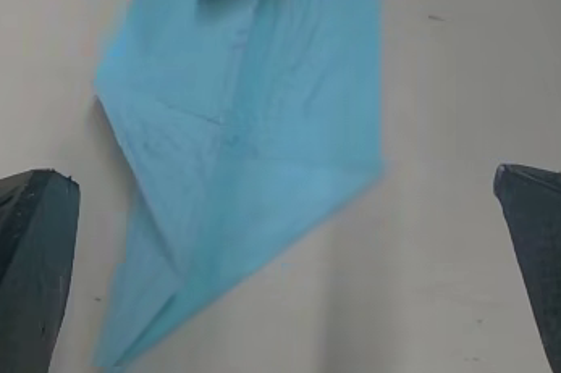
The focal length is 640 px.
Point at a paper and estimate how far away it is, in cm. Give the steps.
Pixel: (238, 86)
Edge pixels: (118, 141), (378, 143)
Size in pixels = √((378 − 118)² + (143 − 141)²) = 260 px
Real size ≈ 8.1 cm
Distance from the camera = focal length × real size / size in pixels = 640 × 8.1 / 260 = 19.9 cm
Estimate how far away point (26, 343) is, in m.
0.074
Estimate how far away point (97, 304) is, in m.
0.173
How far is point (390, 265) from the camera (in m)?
0.180
